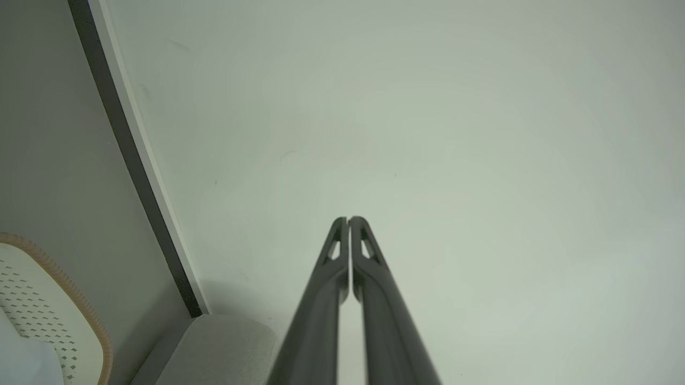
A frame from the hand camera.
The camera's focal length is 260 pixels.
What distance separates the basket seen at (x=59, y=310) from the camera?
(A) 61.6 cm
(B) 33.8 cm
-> B
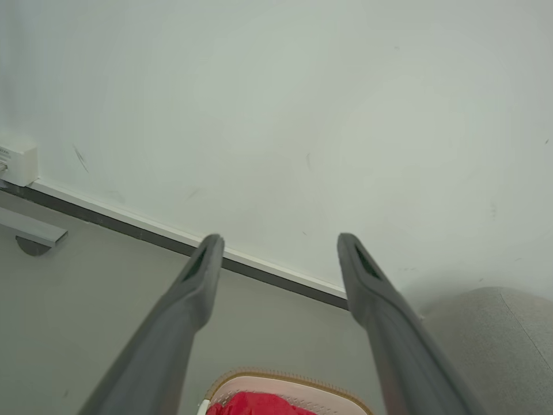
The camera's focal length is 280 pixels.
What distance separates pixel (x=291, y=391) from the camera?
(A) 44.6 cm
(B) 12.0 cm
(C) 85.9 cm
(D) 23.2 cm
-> A
